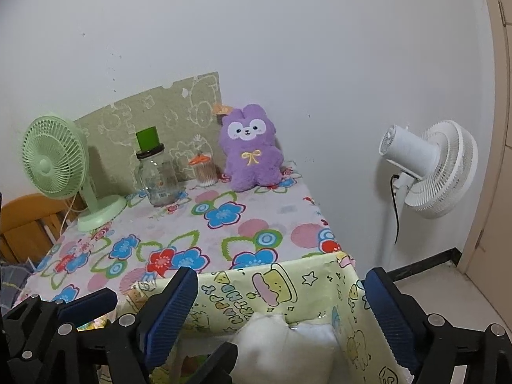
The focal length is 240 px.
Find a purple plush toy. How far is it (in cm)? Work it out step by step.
Pixel: (251, 148)
Opposite edges: (223, 152), (276, 143)
Apparent size = √((276 - 223)² + (152 - 143)²) = 54 px
Physical size ≈ 12.8 cm
Distance from the camera = focal length × physical size / apparent size = 240 × 12.8 / 54 = 56.9 cm
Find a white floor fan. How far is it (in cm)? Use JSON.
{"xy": [427, 168], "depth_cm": 54.6}
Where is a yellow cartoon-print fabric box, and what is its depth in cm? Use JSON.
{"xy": [282, 274], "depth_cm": 19.2}
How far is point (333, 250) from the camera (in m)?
0.341
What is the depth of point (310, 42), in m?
0.534
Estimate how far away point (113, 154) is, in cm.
58.5
